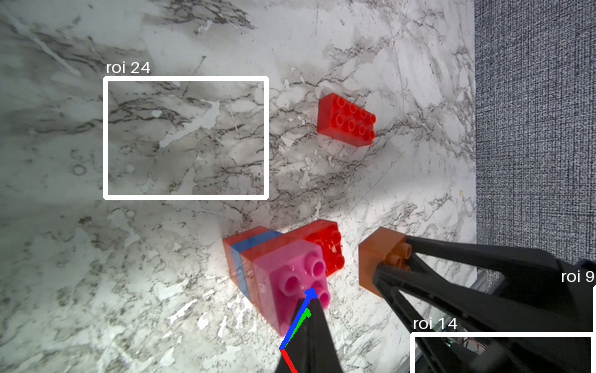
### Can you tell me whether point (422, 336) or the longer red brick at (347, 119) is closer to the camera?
point (422, 336)

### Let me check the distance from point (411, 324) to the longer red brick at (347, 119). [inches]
6.0

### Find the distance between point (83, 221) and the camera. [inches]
4.2

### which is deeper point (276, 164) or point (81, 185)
point (276, 164)

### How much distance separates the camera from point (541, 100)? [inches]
17.7

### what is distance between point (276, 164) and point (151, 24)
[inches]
4.3

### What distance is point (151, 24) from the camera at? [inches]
4.7

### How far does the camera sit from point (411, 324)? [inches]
4.4

